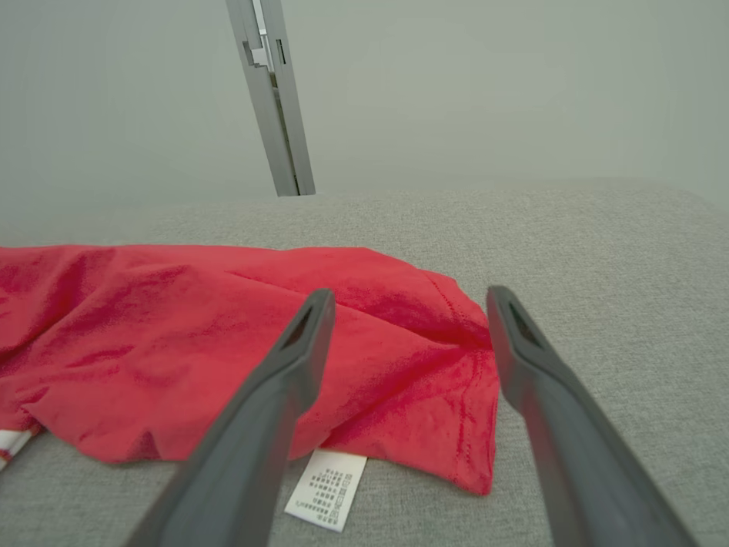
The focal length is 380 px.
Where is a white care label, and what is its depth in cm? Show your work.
Location: (326, 489)
Edge pixels: (300, 476), (354, 495)
Size in pixels = sqrt((354 - 300)^2 + (495 - 476)^2) = 57 px
Actual size ≈ 2.6 cm
Depth = focal length * actual size / size in pixels = 380 * 2.6 / 57 = 17.3 cm
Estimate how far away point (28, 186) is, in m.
0.709
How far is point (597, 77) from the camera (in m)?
0.630
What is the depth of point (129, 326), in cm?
21.8
